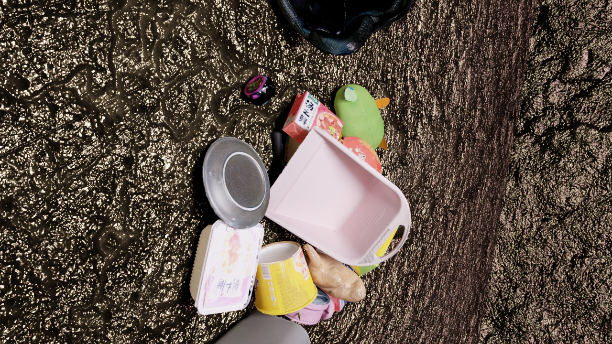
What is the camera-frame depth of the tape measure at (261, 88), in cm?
84.3
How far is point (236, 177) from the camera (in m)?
0.813
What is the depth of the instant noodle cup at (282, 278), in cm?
92.8
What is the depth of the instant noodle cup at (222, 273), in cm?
83.5
